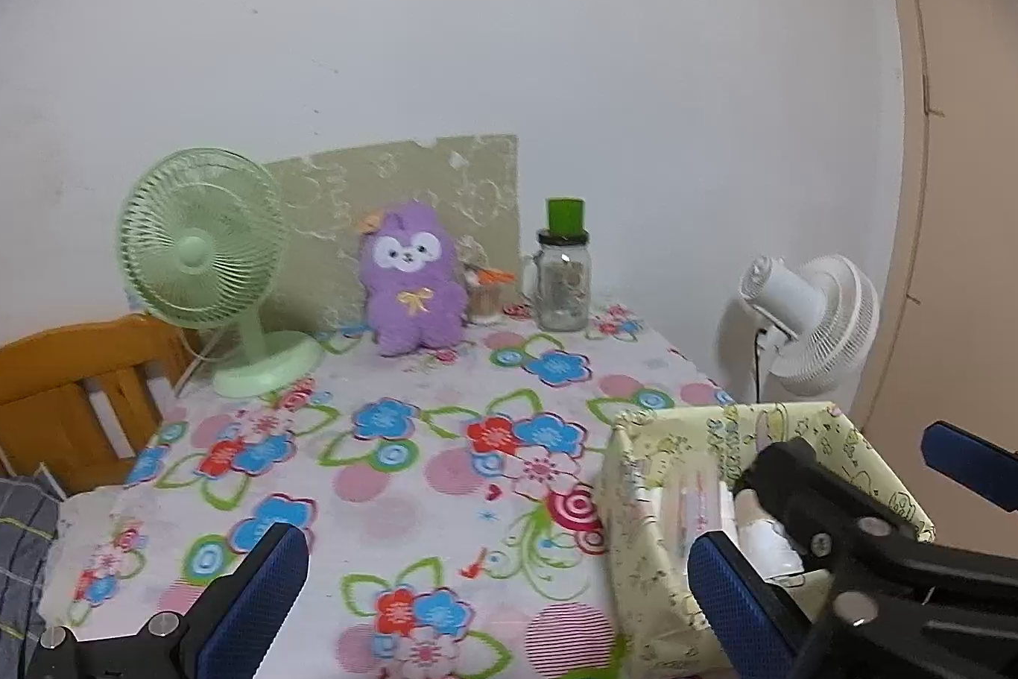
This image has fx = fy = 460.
How much is the width of the purple plush?
A. 12.8 cm
B. 18.7 cm
C. 27.3 cm
Answer:
A.
From where the camera stands, is the purple plush or the green desk fan at column 202, row 230 closer?
A. the green desk fan
B. the purple plush
Answer:
A.
Tell me how far into the scene the white floor fan at column 819, row 311 sits, measured from the camera.
A. 67.8 cm
B. 128.0 cm
Answer:
A.
